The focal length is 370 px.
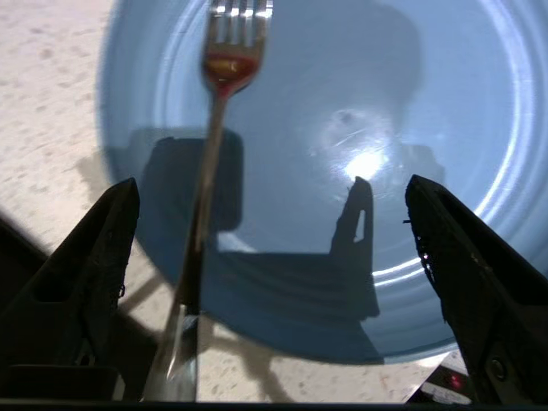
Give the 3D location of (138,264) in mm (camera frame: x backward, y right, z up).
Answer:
(-174, -66, -29)

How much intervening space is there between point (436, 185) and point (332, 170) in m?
0.057

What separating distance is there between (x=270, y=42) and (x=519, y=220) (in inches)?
5.02

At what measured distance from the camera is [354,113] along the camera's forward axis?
6.79 inches

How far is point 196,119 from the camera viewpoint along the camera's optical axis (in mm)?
166

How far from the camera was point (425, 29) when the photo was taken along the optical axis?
16.7 centimetres

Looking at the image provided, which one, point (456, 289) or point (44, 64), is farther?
point (44, 64)

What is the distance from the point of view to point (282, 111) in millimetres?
172

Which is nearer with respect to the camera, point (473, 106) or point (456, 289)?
point (456, 289)

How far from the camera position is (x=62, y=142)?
0.570 ft

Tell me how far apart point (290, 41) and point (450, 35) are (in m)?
0.067

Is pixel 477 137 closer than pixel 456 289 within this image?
No

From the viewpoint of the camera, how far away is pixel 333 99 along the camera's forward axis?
172mm

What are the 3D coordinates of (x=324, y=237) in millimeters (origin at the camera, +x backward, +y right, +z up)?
(-172, 22, -15)

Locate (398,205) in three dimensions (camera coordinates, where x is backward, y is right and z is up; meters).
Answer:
(-0.171, 0.055, 0.000)

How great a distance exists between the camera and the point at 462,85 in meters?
0.164

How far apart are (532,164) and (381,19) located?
0.283 ft

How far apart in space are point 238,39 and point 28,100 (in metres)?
0.111

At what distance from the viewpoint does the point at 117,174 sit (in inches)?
5.97

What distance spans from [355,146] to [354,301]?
69 millimetres

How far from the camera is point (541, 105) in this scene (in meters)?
0.154
